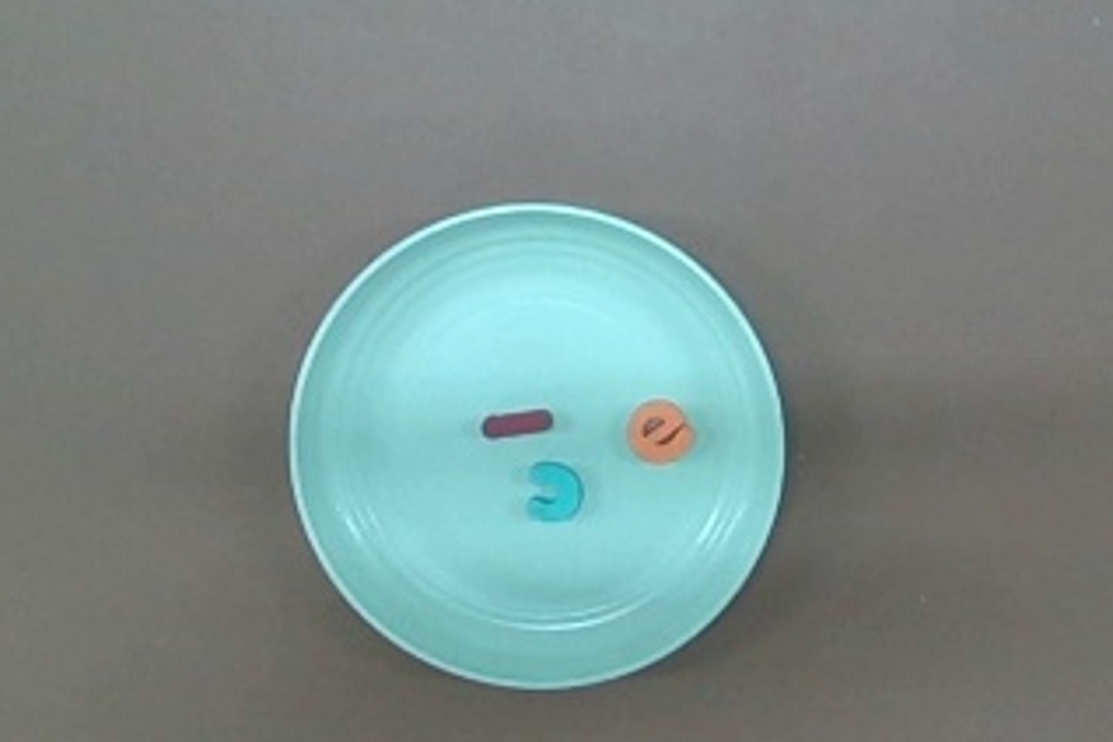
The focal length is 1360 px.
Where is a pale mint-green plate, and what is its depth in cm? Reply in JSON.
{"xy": [565, 313], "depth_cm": 55.1}
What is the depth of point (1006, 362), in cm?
56.1
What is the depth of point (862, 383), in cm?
56.2
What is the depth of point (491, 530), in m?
0.563
